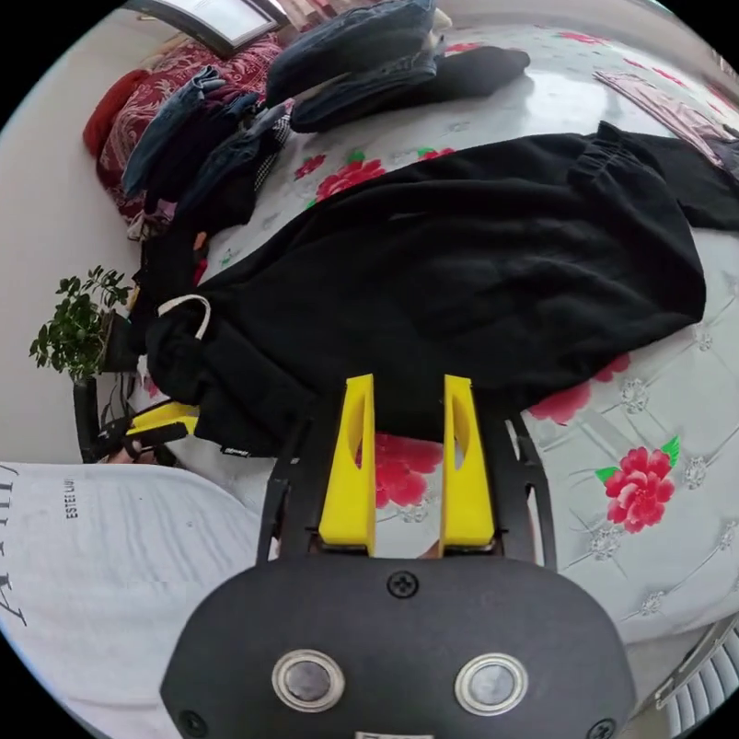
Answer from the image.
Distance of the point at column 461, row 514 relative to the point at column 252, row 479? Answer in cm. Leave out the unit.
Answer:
35.9
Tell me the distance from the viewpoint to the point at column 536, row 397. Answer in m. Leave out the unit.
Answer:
0.185
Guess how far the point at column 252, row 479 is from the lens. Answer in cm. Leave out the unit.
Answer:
33.4
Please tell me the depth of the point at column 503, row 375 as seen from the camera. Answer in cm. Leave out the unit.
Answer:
19.8
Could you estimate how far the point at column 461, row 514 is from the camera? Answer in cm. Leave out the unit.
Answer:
5.8
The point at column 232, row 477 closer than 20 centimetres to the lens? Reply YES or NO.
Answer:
NO
